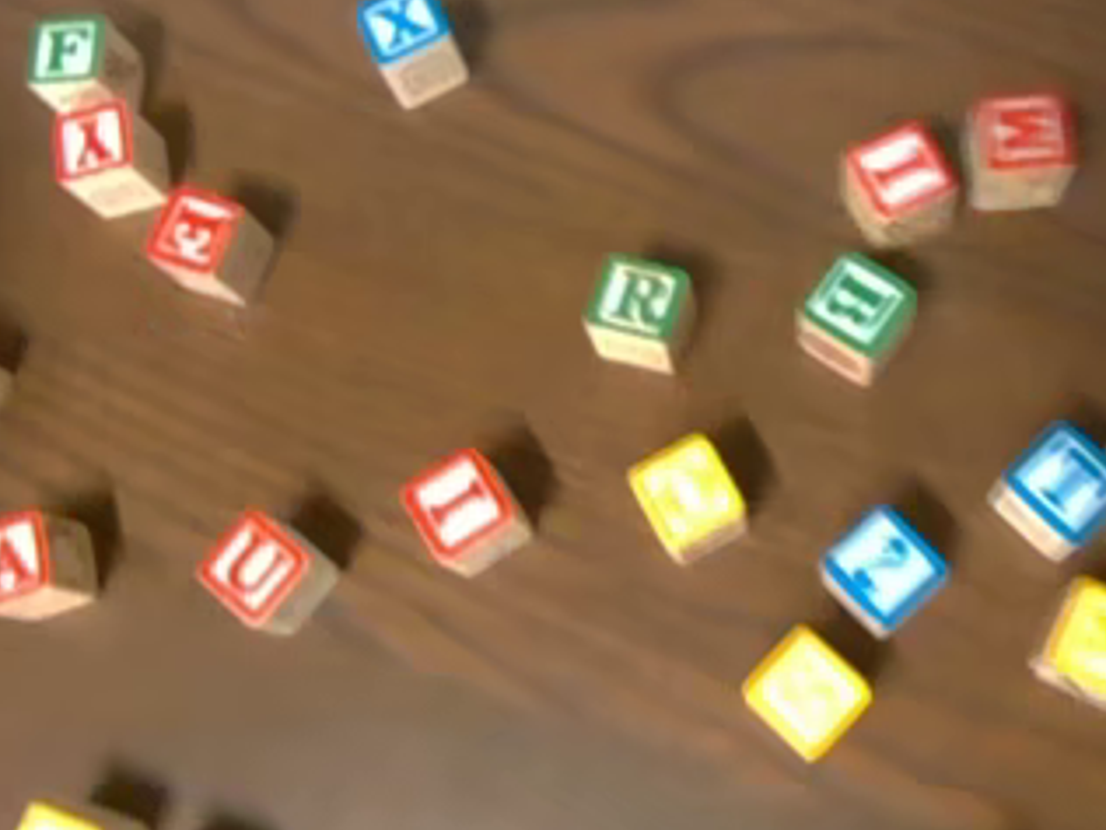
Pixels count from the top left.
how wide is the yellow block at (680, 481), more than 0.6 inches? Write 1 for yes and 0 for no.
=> 1
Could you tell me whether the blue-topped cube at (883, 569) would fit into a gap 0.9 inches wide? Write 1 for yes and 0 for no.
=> 0
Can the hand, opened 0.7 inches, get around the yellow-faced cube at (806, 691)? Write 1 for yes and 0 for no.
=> 0
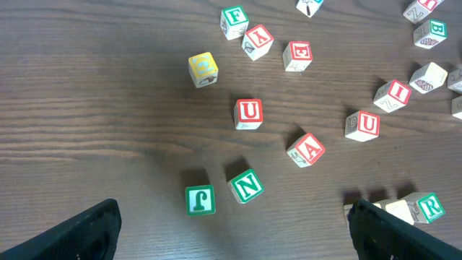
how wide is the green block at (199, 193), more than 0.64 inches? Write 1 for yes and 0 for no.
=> 1
